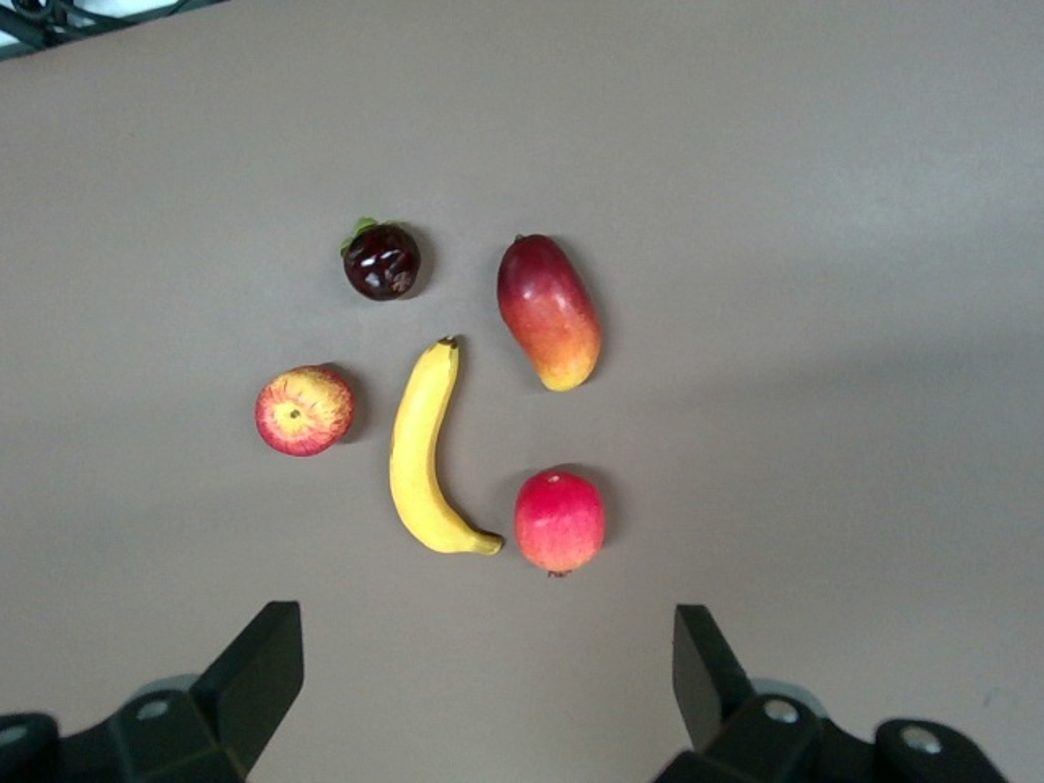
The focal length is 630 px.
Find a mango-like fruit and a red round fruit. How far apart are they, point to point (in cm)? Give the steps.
Mango-like fruit: at (548, 314), depth ≈ 47.0 cm
Red round fruit: at (560, 513), depth ≈ 48.7 cm
Offset across the image ≈ 15.1 cm
Depth offset = 48.7 − 47.0 = 1.7 cm
Total distance = √(offset across the image² + depth offset²) = √(15.1² + 1.7²) = 15.2 cm
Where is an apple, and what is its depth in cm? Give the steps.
Pixel: (305, 408)
Opposite edges: (255, 411), (353, 411)
Size in pixels = 353 − 255 = 98 px
Physical size ≈ 7.6 cm
Depth = focal length × physical size / size in pixels = 630 × 7.6 / 98 = 48.9 cm
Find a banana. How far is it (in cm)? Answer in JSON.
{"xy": [429, 517], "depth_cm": 53.4}
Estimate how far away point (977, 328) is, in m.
0.49
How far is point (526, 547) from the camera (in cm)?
49.7
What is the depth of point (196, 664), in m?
0.62
